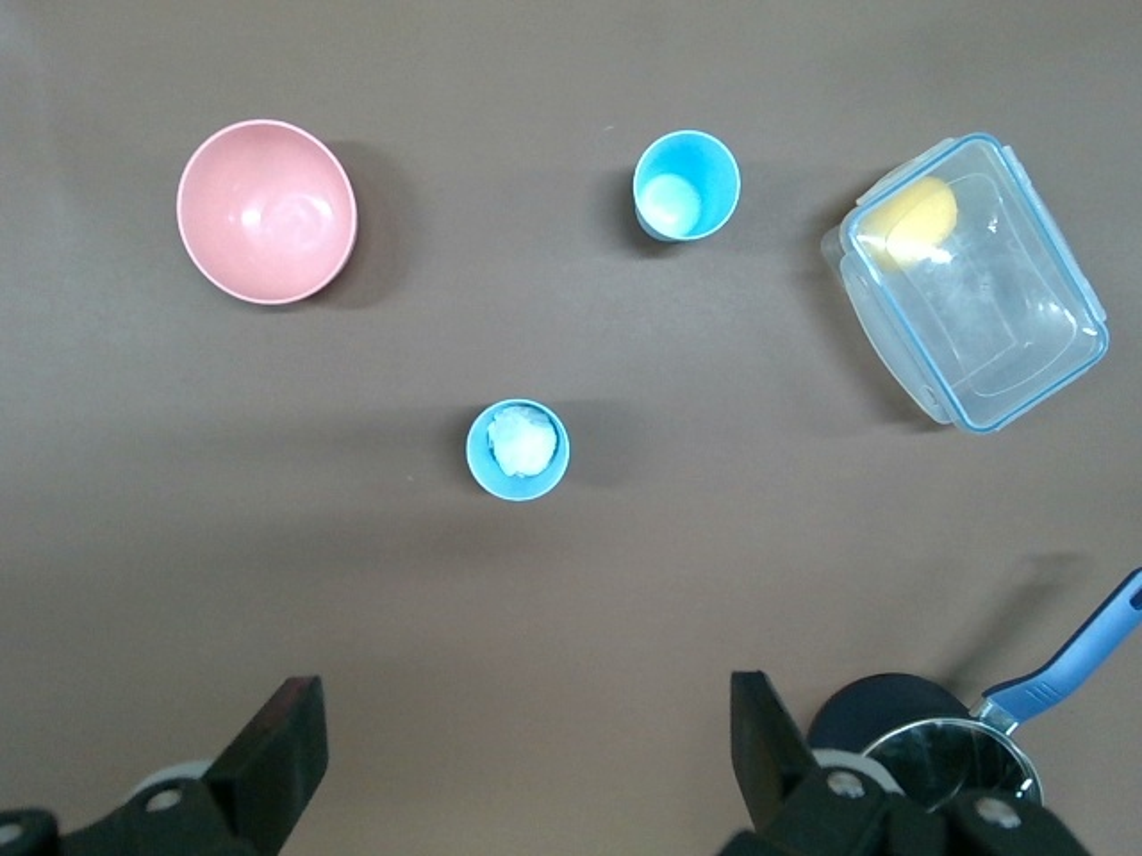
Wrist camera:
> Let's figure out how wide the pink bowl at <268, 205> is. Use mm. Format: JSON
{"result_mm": 132}
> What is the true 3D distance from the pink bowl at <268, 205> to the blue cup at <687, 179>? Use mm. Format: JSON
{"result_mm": 339}
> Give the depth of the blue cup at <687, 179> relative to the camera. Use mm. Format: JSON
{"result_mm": 562}
